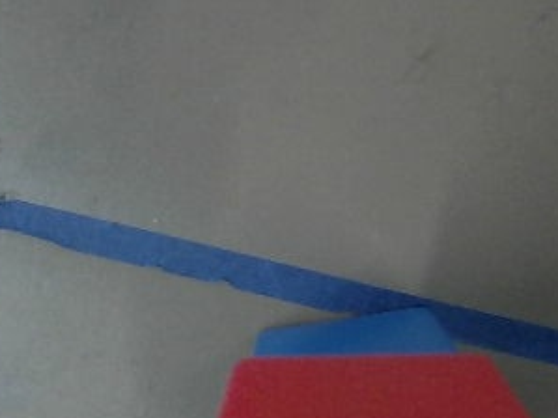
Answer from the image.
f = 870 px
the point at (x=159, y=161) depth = 22.9 cm.
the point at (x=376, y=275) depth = 23.2 cm.
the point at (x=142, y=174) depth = 23.0 cm.
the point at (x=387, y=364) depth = 15.6 cm.
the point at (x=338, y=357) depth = 16.1 cm.
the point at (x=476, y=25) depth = 22.3 cm.
